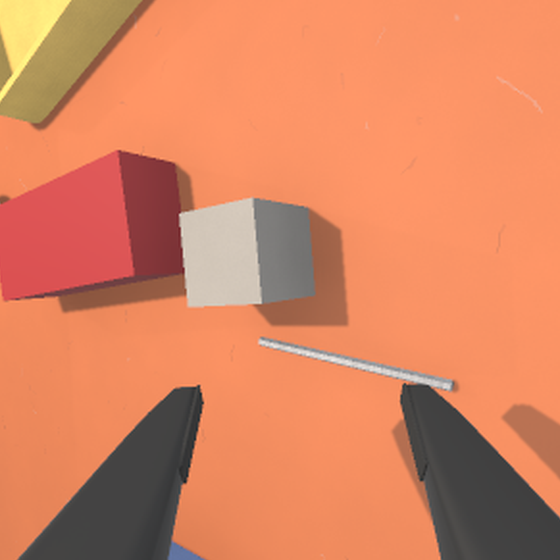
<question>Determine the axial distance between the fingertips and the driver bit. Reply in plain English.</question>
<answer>35 mm more.</answer>
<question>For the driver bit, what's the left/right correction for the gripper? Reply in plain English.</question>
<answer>Approximately 21 mm right.</answer>
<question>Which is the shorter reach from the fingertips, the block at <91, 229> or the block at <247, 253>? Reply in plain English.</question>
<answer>Go with the block at <247, 253>.</answer>
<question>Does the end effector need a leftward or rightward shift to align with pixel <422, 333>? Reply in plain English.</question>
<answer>My answer: right.</answer>
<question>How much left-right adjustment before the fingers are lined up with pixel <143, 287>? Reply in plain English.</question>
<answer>From here, 76 mm left.</answer>
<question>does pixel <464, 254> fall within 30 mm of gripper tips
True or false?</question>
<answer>False.</answer>
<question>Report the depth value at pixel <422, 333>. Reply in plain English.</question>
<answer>Pixel <422, 333> sits about 141 mm away.</answer>
